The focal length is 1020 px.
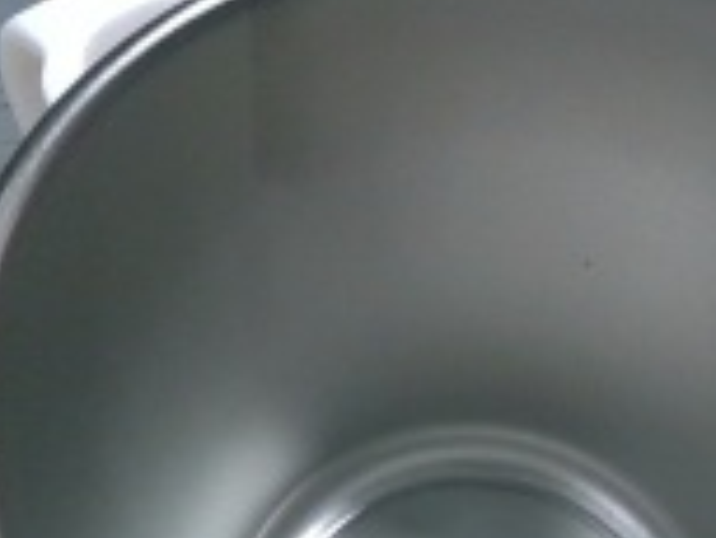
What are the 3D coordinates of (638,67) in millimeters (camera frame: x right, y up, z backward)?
(26, 19, -92)

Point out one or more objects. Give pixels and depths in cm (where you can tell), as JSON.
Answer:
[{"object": "empty stainless steel cup", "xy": [568, 189], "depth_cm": 10.0}, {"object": "white handle", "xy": [72, 30]}]

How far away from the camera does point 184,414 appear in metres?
0.097

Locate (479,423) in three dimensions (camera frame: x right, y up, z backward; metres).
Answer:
(0.014, -0.018, -0.120)

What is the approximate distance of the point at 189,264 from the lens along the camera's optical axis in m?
0.092

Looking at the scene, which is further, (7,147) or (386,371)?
(7,147)

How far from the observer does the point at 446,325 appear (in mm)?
112

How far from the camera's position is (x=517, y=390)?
0.117 meters

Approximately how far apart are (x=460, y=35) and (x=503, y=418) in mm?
48

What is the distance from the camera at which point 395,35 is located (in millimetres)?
91

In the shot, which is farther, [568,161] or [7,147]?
[7,147]

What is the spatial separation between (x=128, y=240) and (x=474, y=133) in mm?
34

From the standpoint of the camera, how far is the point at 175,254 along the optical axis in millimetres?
90

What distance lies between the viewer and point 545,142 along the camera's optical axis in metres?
0.098

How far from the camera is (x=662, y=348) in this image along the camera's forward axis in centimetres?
10.4

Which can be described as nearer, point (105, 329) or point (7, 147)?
point (105, 329)

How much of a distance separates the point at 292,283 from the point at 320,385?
1.4 cm
